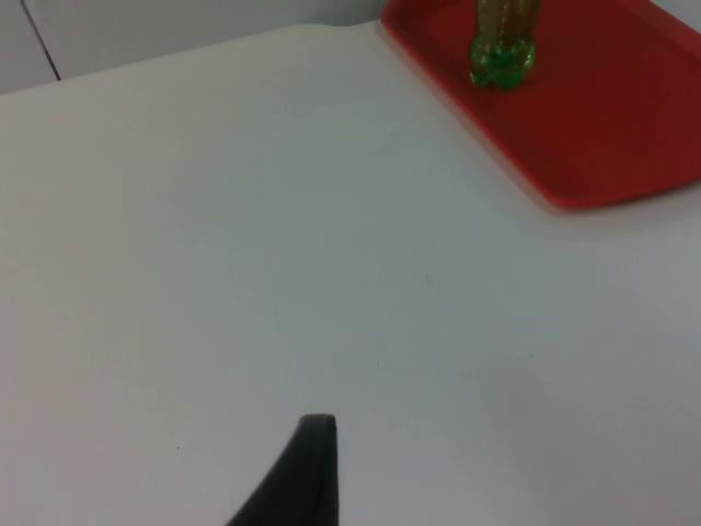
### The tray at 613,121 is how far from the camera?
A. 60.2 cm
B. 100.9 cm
A

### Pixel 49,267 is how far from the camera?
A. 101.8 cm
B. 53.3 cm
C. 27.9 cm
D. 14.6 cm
B

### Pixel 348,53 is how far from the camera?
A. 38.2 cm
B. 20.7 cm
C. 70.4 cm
C

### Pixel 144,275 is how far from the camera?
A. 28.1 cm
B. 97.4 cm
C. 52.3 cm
C

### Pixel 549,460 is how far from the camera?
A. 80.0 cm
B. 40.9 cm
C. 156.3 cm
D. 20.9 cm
B

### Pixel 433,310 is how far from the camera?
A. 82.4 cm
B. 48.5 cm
B

